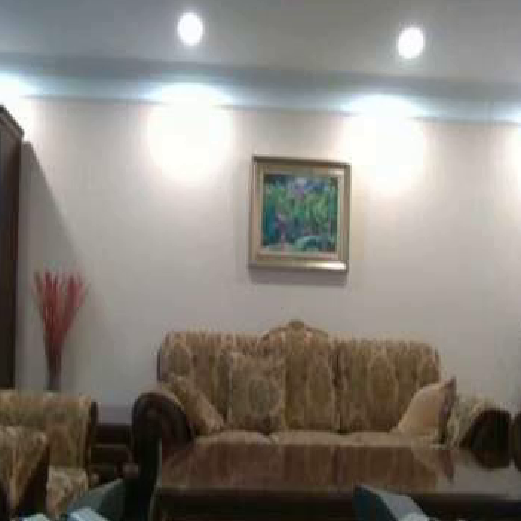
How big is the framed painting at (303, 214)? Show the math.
Physical span ≈ 78.6 cm
Edge pixels: (249, 213), (349, 216)
Apparent span = √((349 - 249)² + (216 - 213)²) = 100 px
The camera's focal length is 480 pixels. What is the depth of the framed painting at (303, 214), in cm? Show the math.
Depth = focal length × physical span / apparent span = 480 × 78.6 / 100 = 377.3 cm
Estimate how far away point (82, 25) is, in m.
3.357
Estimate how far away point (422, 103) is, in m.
3.859
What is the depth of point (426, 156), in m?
3.849
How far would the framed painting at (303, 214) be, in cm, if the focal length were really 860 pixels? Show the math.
Depth = focal length × physical span / apparent span = 860 × 78.6 / 100 = 676.0 cm
